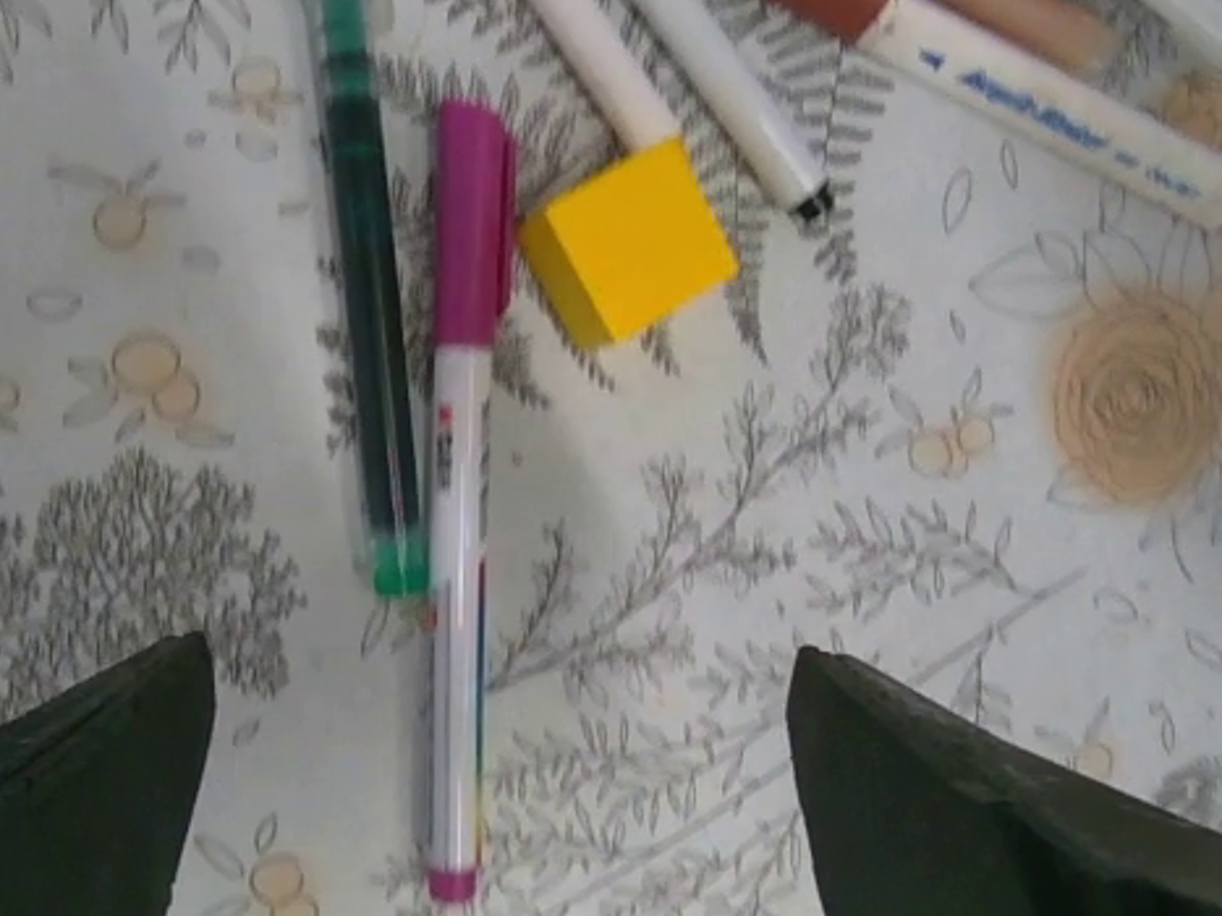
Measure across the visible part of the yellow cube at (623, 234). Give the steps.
Real span ≈ 2.5 cm
Edge pixels: (591, 178), (669, 314)
Apparent span = √((669 - 591)² + (314 - 178)²) = 157 px
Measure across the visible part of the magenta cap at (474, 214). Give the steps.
Real span ≈ 4.1 cm
Edge pixels: (474, 103), (474, 346)
Apparent span = 346 - 103 = 243 px
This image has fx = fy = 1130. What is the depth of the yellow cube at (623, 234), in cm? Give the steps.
Distance from the camera = focal length × real span / apparent span = 1130 × 2.5 / 157 = 18.0 cm
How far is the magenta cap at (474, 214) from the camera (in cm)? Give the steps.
Distance from the camera = focal length × real span / apparent span = 1130 × 4.1 / 243 = 19.1 cm
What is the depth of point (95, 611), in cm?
19.7
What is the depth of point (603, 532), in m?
0.21
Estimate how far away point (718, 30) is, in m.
0.20
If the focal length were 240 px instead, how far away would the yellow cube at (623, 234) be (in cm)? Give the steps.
Distance from the camera = focal length × real span / apparent span = 240 × 2.5 / 157 = 3.8 cm
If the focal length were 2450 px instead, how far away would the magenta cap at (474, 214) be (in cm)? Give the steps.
Distance from the camera = focal length × real span / apparent span = 2450 × 4.1 / 243 = 41.3 cm
